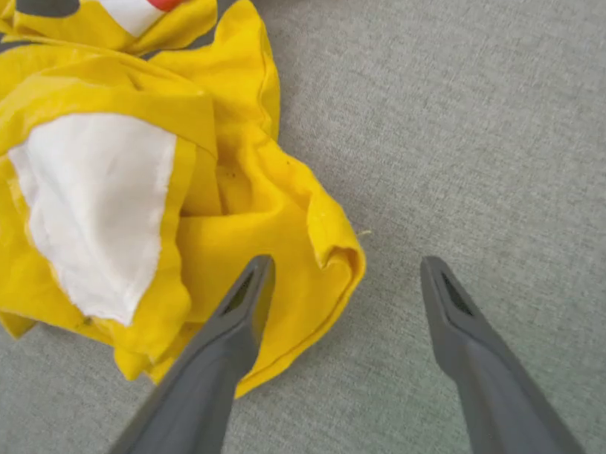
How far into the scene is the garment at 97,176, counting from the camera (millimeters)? Around 99 mm.
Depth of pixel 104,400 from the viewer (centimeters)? Around 14.6 cm.
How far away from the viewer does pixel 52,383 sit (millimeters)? Around 153 mm.
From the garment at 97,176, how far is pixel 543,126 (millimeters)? Around 154 mm.
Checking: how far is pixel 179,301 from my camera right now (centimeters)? Around 10.4 cm.
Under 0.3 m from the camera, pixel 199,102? Yes.
